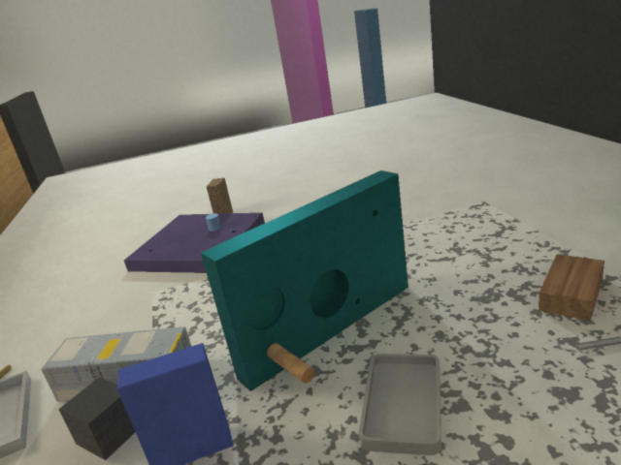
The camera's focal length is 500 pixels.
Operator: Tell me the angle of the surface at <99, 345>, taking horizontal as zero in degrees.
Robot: 0°
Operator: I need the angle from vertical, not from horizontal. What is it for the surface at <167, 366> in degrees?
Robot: 89°
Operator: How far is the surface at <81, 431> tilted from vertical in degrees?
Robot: 0°
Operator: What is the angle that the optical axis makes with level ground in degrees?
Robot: 25°
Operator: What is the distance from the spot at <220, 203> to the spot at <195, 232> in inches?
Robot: 3.0 in
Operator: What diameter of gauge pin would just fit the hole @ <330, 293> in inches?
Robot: 1.8 in
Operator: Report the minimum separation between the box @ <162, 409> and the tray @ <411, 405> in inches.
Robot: 3.7 in
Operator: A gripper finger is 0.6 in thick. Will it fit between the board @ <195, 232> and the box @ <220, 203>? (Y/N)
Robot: N
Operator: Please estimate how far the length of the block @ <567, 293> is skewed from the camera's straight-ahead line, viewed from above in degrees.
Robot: 38°
